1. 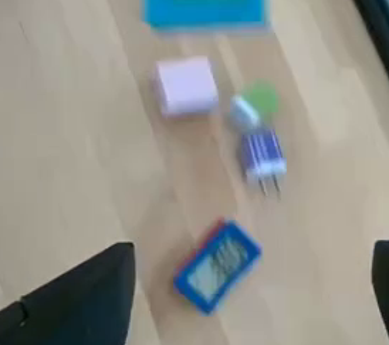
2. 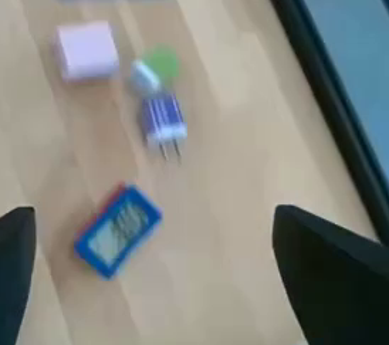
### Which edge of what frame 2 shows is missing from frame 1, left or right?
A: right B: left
A: right

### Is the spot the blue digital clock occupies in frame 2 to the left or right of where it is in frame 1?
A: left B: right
A: left

